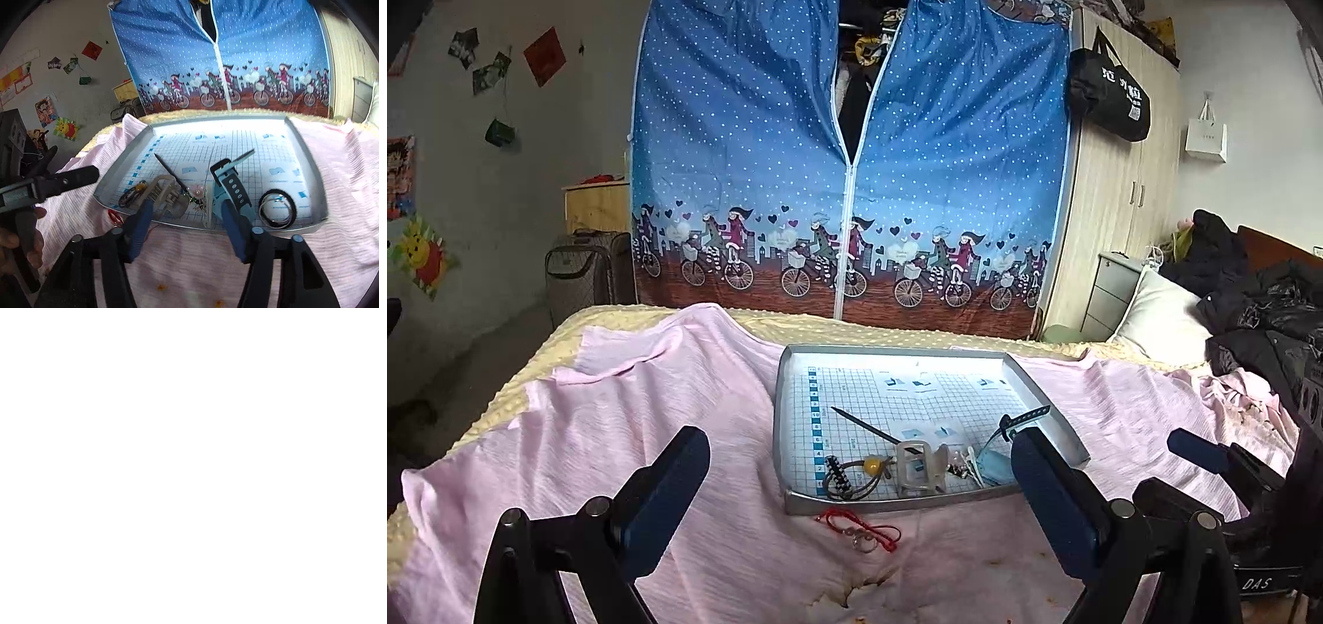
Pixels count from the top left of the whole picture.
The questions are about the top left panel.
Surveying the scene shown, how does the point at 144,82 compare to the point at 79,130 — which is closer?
the point at 144,82

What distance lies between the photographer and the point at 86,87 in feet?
5.10

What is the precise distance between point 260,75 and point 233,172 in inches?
33.03

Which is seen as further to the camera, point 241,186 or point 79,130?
point 79,130

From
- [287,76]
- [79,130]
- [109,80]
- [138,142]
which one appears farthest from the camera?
[109,80]

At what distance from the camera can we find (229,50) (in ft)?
2.08

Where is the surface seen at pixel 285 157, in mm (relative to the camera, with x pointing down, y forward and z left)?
(-14, 210, -168)

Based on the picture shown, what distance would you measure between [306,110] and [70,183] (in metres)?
1.10

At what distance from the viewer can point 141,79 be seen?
998mm

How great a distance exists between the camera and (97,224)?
19.4 cm

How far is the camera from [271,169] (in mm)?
200

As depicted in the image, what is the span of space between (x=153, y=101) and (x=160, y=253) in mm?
1172

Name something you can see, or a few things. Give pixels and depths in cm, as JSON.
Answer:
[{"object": "shallow grey tray", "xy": [306, 151], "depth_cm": 17.2}, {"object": "pink flower ornament", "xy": [197, 192], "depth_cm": 19.1}, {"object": "blue-and-black watch", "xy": [233, 187], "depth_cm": 13.4}]

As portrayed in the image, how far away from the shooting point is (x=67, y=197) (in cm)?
22.3

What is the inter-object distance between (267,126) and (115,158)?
0.37 meters

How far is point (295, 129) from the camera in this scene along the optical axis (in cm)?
21.0

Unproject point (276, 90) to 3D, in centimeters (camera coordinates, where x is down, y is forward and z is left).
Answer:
(-45.3, 67.2, -53.9)

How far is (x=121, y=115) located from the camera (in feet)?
3.91
